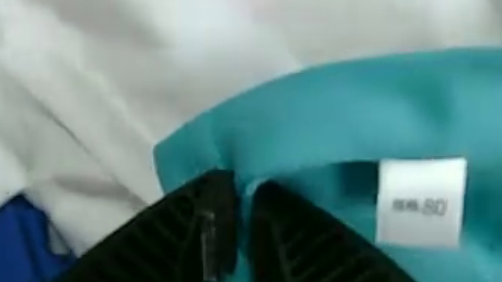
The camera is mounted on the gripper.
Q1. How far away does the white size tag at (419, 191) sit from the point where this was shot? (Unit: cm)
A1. about 13.1cm

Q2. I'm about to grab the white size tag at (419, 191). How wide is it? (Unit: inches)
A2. about 0.6in

